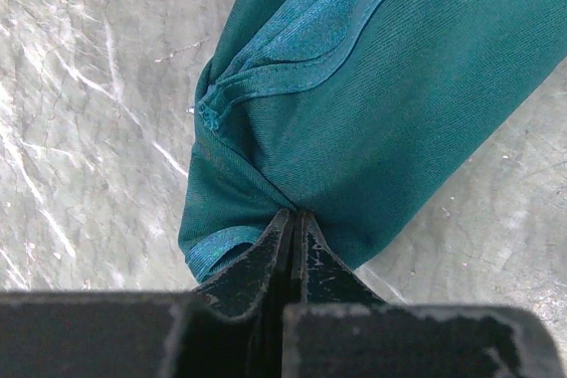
To be in line with the cloth at (x=403, y=24), the fingertips should slide 1.2 in right.
The forward distance from the fingertips along the gripper's pointing direction to the cloth at (x=403, y=24) is 0.9 in.
